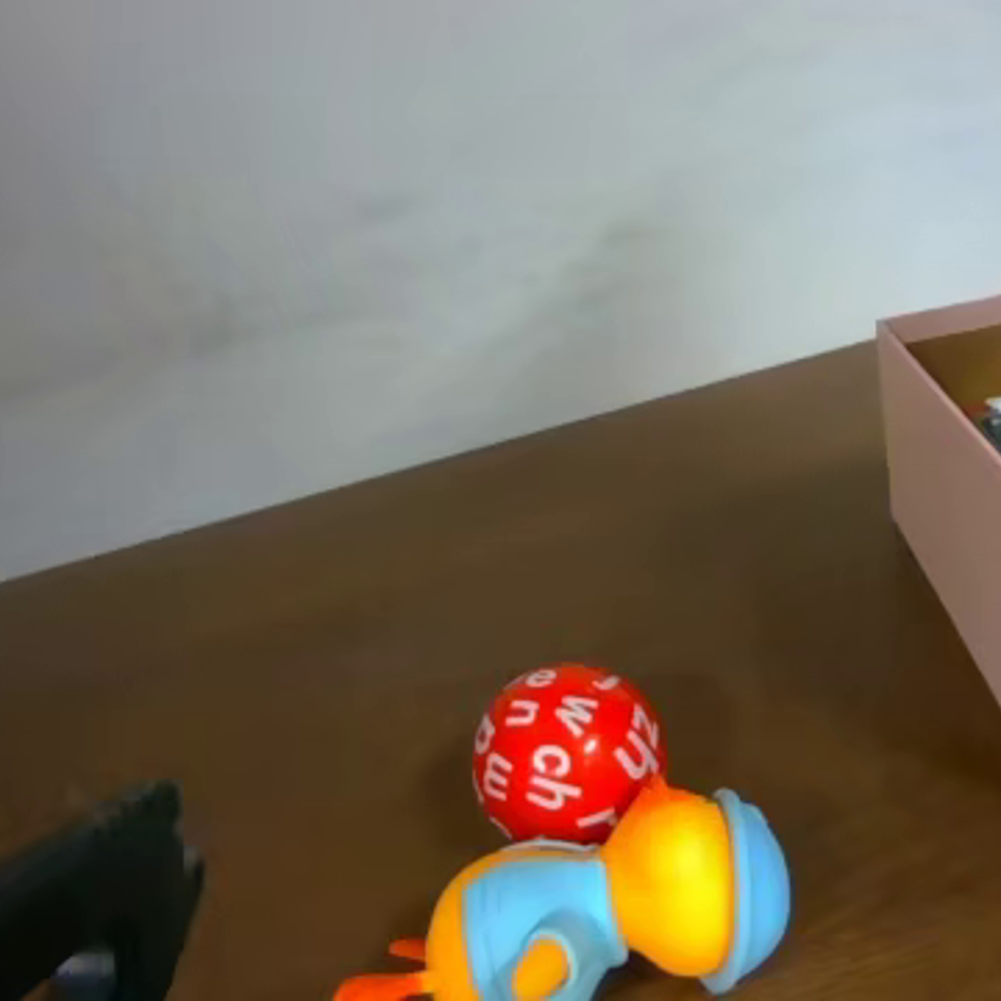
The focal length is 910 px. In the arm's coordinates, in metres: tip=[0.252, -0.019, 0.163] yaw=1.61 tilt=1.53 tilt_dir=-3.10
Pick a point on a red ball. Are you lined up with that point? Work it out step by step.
Red ball: pixel (568, 752)
Where the gripper would land if lowered vertically: below the image
Gap right in the image ≈ -0.043 m
Gap up in the image ≈ 0.137 m
Image right, in the arm's axes = (cos(yaw), sin(yaw)) = (cos(1.61), sin(1.61)) = (-0.039, 0.999)
Image up, in the arm's axes = (-sin(yaw), cos(yaw)) = (-0.999, -0.039)
Move = gap right · image right + gap up · image up = -0.043 · (-0.039, 0.999) + 0.137 · (-0.999, -0.039) = (-0.135, -0.048) m
Goal = tip + move = (0.252, -0.019) + (-0.135, -0.048) = (0.117, -0.067) m
Distance to move = √((-0.135)² + (-0.048)²) = 0.143 m
Lined up (within 0.02 m)? 0.143 ≥ 0.02, so no
